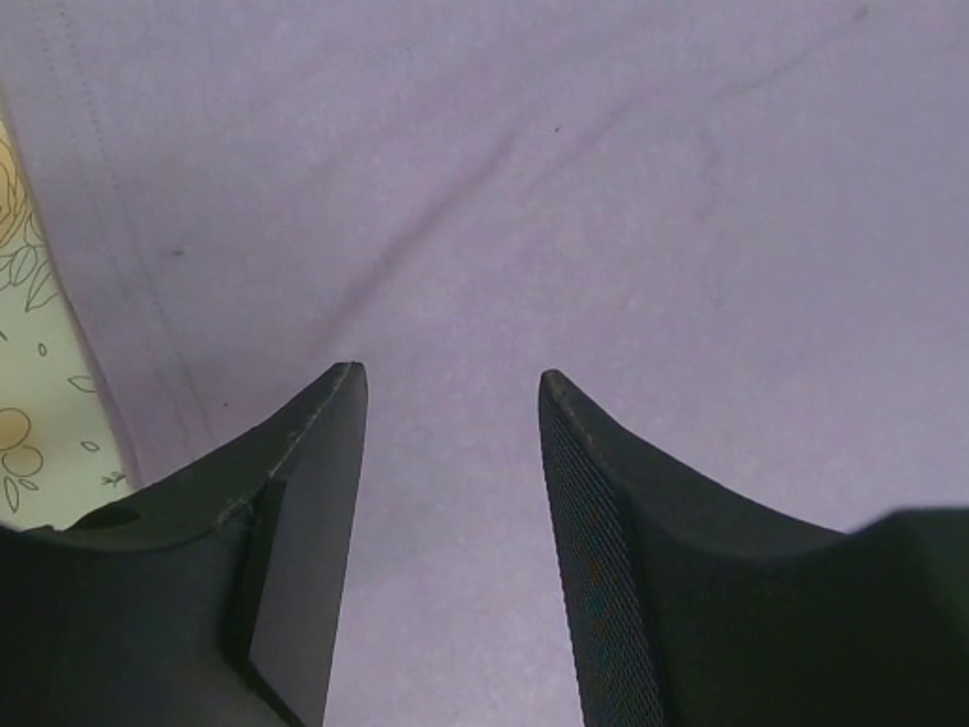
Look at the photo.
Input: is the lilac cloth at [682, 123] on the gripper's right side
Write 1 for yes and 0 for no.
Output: 1
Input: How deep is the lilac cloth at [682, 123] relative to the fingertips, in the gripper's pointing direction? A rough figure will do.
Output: 0.11 m.
